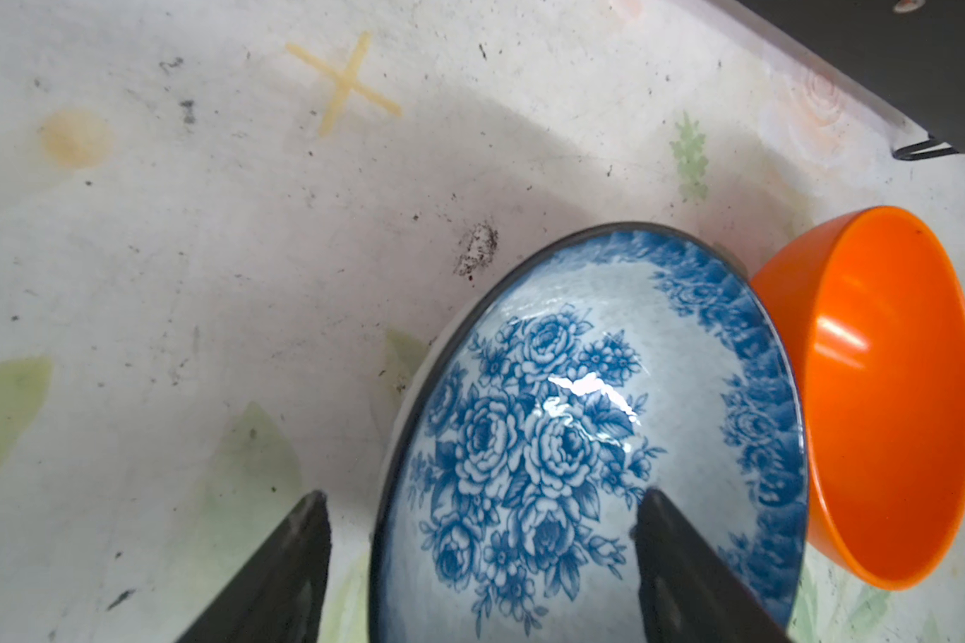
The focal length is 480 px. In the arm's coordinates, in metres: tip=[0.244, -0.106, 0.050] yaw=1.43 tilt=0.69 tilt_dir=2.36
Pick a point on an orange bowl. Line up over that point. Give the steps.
Orange bowl: at (887, 400)
Where the gripper would land: (439, 472)
Offset right in the image: about 0.186 m
Offset up in the image: about 0.000 m
Image right, in the arm's axes = (cos(yaw), sin(yaw)) = (cos(1.43), sin(1.43)) = (0.140, 0.990)
Image up, in the arm's axes = (-sin(yaw), cos(yaw)) = (-0.990, 0.140)
Move = offset right * image right + offset up * image up = 0.186 * (0.140, 0.990) + 0.000 * (-0.990, 0.140) = (0.026, 0.184) m
Goal = tip + move = (0.244, -0.106) + (0.026, 0.184) = (0.270, 0.078) m
Distance to move = sqrt(0.026^2 + 0.184^2) = 0.186 m
Lined up before moving (within 0.02 m)? 0.186 >= 0.02, so no
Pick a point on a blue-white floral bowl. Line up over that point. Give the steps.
Blue-white floral bowl: at (558, 414)
Where the gripper would land: (439, 472)
Offset right in the image: about 0.040 m
Offset up in the image: about 0.008 m
Image right, in the arm's axes = (cos(yaw), sin(yaw)) = (cos(1.43), sin(1.43)) = (0.140, 0.990)
Image up, in the arm's axes = (-sin(yaw), cos(yaw)) = (-0.990, 0.140)
Move = offset right * image right + offset up * image up = 0.040 * (0.140, 0.990) + 0.008 * (-0.990, 0.140) = (-0.002, 0.041) m
Goal = tip + move = (0.244, -0.106) + (-0.002, 0.041) = (0.242, -0.065) m
Distance to move = sqrt((-0.002)^2 + 0.041^2) = 0.041 m
Lined up before moving (within 0.02 m)? 0.041 >= 0.02, so no
